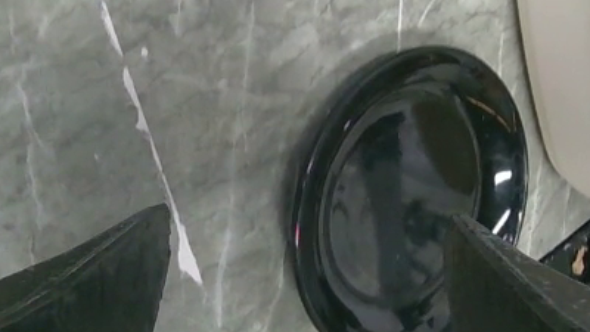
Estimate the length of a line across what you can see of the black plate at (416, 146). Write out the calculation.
Real size ≈ 14.3 cm
Edges: (314, 324), (493, 73)
Size in the image = sqrt((493 - 314)^2 + (324 - 73)^2) = 308 px
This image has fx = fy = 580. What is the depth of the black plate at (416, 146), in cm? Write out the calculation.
Depth = focal length * real size / size in the image = 580 * 14.3 / 308 = 26.9 cm
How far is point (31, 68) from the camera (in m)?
0.178
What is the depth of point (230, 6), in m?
0.214
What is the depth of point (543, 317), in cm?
8.1
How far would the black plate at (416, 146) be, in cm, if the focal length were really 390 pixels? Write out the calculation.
Depth = focal length * real size / size in the image = 390 * 14.3 / 308 = 18.1 cm
